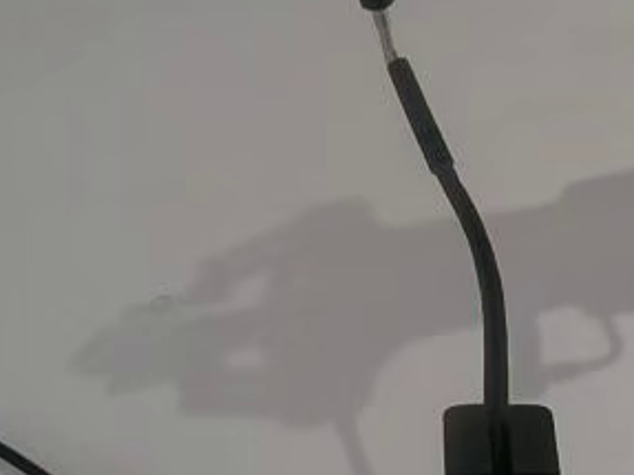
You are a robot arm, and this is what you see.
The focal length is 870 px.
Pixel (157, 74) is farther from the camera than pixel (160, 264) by 4.1 inches.
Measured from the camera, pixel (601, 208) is 14.0 inches away.
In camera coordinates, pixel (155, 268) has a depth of 14.6 inches.
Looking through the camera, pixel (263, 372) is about 12.7 inches away.
